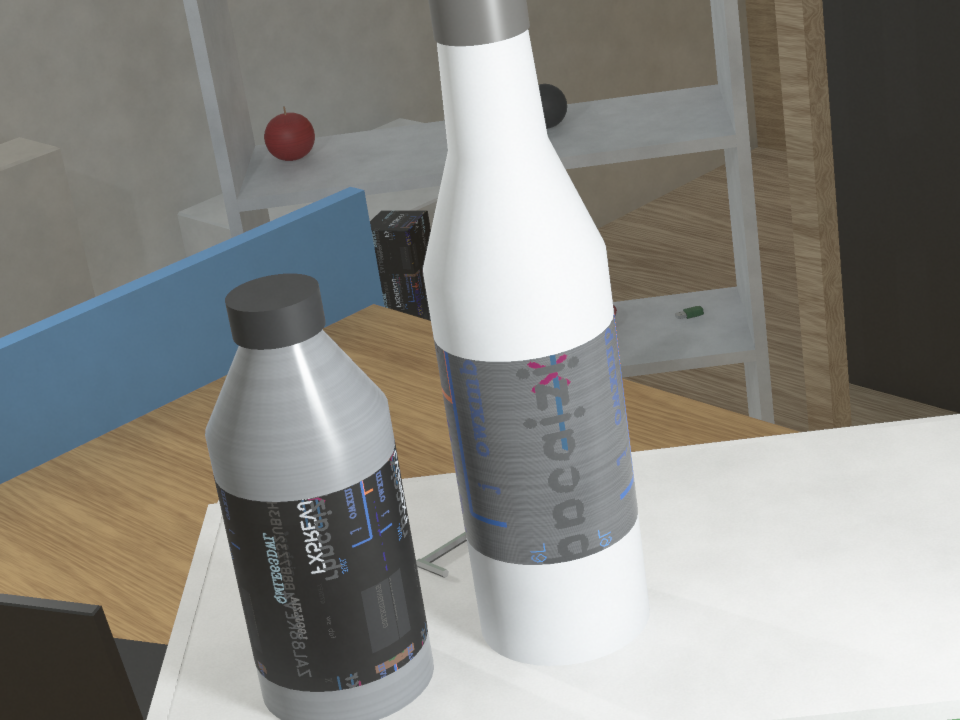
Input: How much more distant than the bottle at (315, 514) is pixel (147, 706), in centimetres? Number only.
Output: 64
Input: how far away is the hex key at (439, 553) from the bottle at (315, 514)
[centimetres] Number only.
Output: 13
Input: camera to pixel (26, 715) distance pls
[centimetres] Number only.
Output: 102
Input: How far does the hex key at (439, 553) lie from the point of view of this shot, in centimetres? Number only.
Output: 76
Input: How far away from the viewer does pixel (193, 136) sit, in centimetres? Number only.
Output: 365
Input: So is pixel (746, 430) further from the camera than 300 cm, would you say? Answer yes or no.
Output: no
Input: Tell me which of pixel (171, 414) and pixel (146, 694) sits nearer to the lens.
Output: pixel (146, 694)
